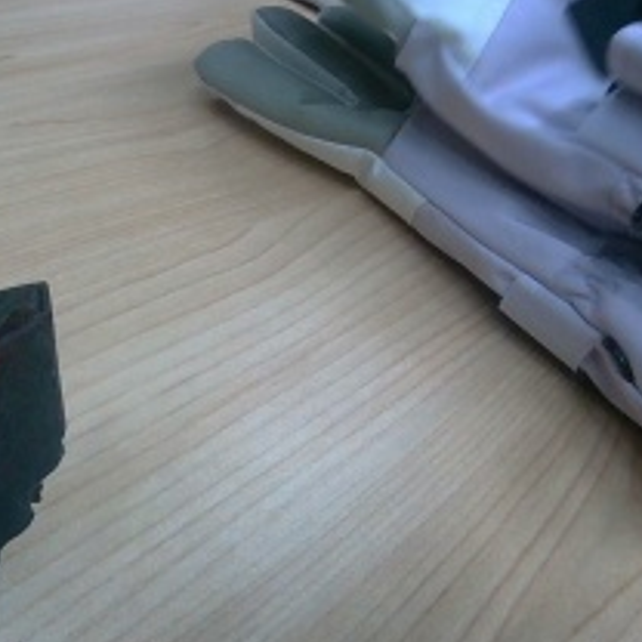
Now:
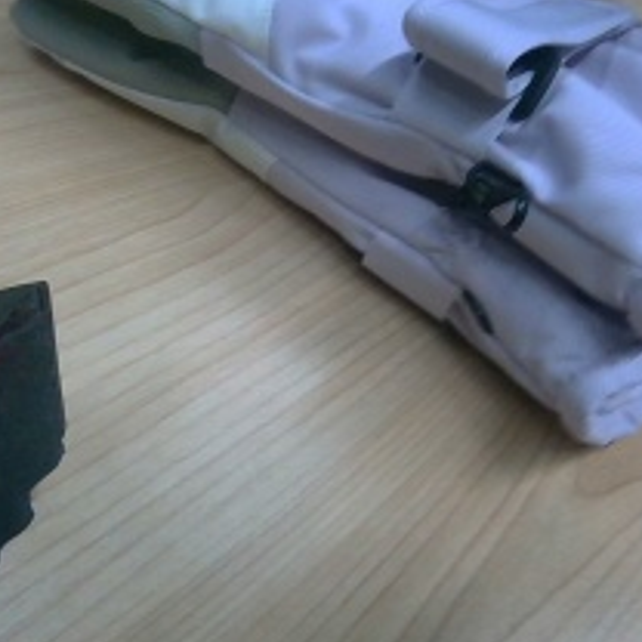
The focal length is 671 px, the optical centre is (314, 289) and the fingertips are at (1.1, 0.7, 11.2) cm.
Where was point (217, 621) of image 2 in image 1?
[281, 622]
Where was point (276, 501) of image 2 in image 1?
[332, 507]
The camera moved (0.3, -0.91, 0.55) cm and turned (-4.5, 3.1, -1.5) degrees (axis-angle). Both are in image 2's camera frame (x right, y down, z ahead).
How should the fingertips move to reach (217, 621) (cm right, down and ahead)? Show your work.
Match in image 1: (281, 622)
Lens distortion: small
Corrected for the turn = (281, 622) rotated by (4.5, -3.1, 1.5) degrees = (238, 559)
Disparity in y = 559 − 621 = -62 px
Pixels from centre = 559 − 289 = 270 px
Depth = (focal length × move down − pixels from centre × move ahead) / disparity = (671 × (-0.91) − 270 × 0.55) / (-62) = (-610.61 − 148.5) / (-62) = -759.11 / (-62) = 12.2 cm
Right of the camera = (x − centre x) × depth / focal length = (217 − 314) × 12.2 / 671 = -1.8 cm
Down from the camera = (y − centre y) × depth / focal length = (621 − 289) × 12.2 / 671 = 6.0 cm
Offset = (right, down, depth) − fingertips = (-1.8, 6.0, 12.2) − (1.1, 0.7, 11.2) = (-2.9, 5.3, 1.0) cm
Between the fingers? no
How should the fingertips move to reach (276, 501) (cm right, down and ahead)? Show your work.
Match in image 1: (332, 507)
Lens distortion: small
Corrected for the turn = (332, 507) rotated by (4.5, -3.1, 1.5) degrees = (291, 450)
Disparity in y = 450 − 501 = -51 px
Pixels from centre = 450 − 289 = 161 px
Depth = (focal length × move down − pixels from centre × move ahead) / disparity = (671 × (-0.91) − 161 × 0.55) / (-51) = (-610.61 − 88.55) / (-51) = -699.16 / (-51) = 13.7 cm
Right of the camera = (x − centre x) × depth / focal length = (276 − 314) × 13.7 / 671 = -0.8 cm
Down from the camera = (y − centre y) × depth / focal length = (501 − 289) × 13.7 / 671 = 4.3 cm
Offset = (right, down, depth) − fingertips = (-0.8, 4.3, 13.7) − (1.1, 0.7, 11.2) = (-1.9, 3.6, 2.5) cm
Between the fingers? no
